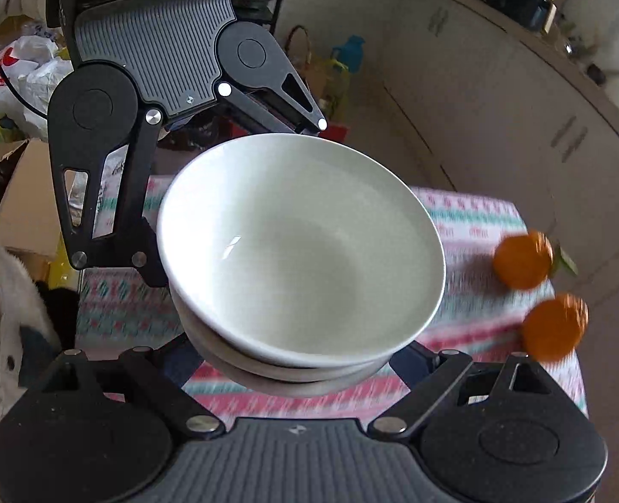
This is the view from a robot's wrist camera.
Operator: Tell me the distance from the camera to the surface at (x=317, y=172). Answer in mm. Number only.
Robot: 144
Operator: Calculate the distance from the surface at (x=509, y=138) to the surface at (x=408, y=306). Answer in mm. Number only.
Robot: 1153
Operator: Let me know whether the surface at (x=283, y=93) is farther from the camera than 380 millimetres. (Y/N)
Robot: N
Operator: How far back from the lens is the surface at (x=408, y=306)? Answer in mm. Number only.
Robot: 114
